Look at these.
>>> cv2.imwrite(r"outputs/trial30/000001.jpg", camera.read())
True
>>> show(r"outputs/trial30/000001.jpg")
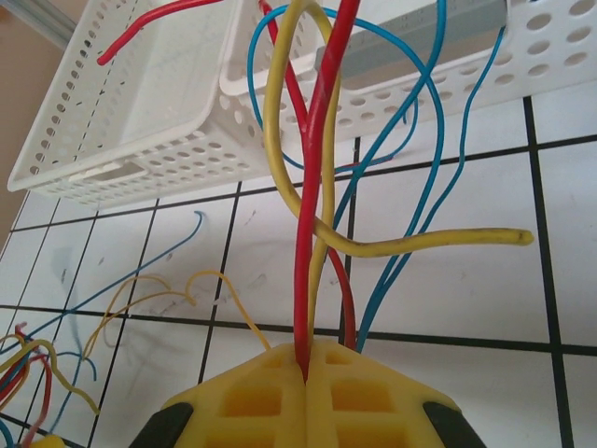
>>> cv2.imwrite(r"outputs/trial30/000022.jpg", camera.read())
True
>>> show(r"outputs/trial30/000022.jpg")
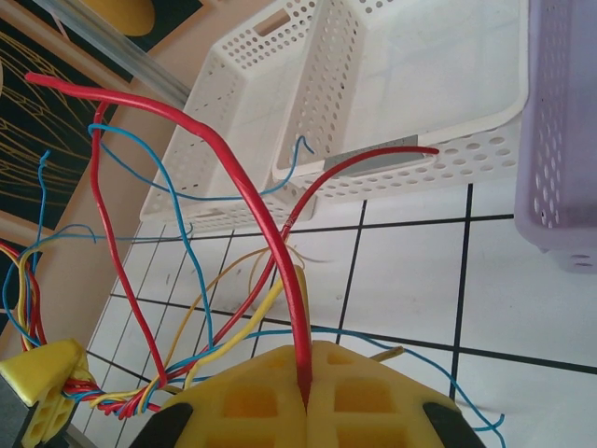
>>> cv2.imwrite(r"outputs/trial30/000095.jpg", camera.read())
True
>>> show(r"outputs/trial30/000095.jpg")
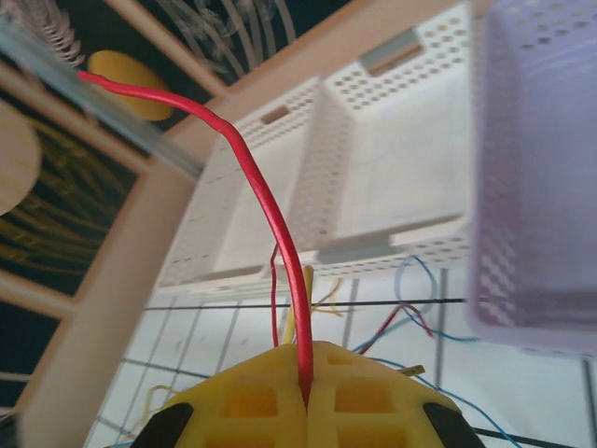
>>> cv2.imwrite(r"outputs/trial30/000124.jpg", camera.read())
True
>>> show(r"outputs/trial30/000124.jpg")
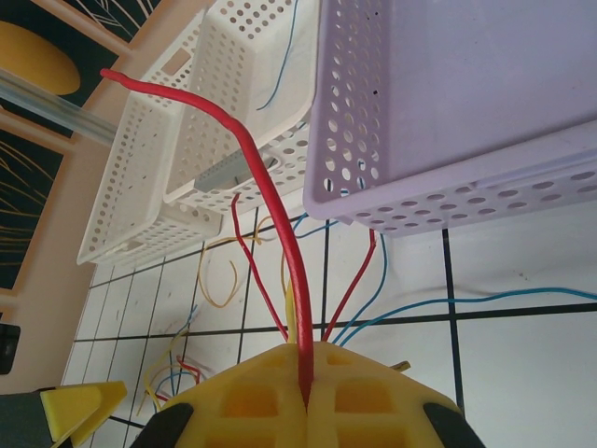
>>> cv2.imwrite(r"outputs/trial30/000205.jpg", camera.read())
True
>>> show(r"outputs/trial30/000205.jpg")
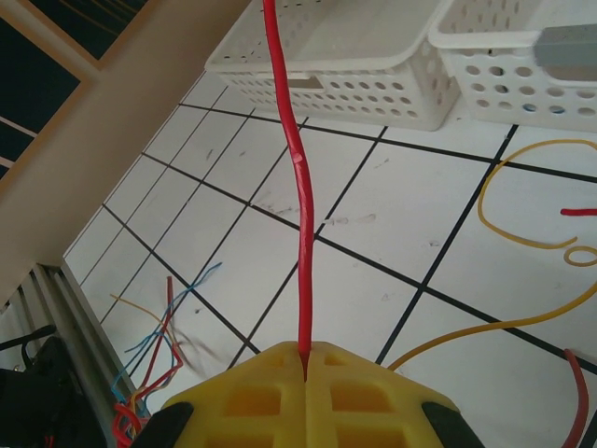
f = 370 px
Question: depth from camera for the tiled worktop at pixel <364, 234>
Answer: approx. 27.7 cm

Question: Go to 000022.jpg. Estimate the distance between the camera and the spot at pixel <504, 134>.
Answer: approx. 23.0 cm

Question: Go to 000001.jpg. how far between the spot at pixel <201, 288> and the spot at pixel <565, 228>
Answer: approx. 22.7 cm

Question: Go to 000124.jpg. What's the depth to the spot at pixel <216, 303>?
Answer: approx. 39.1 cm

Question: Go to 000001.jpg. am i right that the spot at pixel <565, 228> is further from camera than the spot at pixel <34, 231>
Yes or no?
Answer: no

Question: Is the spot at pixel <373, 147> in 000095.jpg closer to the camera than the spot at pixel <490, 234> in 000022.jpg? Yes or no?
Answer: no

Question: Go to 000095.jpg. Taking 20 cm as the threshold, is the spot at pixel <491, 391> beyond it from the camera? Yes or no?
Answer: yes

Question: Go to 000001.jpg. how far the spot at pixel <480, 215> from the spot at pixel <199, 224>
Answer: approx. 20.9 cm

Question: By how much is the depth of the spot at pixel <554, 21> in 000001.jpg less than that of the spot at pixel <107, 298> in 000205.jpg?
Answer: 28.0 cm

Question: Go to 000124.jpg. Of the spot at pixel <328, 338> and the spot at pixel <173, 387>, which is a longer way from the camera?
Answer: the spot at pixel <173, 387>

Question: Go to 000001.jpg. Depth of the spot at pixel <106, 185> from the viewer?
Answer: approx. 31.7 cm

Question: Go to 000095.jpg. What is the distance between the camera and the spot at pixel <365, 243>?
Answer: approx. 31.2 cm

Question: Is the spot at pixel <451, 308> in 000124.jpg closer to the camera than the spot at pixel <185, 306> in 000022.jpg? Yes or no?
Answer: yes

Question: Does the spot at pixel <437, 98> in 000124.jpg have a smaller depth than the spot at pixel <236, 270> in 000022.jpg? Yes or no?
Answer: yes

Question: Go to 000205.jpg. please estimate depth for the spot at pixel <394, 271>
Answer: approx. 24.9 cm

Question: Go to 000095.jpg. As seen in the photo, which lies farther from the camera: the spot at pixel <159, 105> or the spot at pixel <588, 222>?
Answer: the spot at pixel <159, 105>

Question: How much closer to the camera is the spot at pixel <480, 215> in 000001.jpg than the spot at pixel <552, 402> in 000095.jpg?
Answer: 5.3 cm

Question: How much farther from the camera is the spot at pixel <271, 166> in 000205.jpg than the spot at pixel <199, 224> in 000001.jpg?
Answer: 7.8 cm

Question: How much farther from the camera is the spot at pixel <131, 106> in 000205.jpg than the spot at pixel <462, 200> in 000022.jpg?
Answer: 32.1 cm

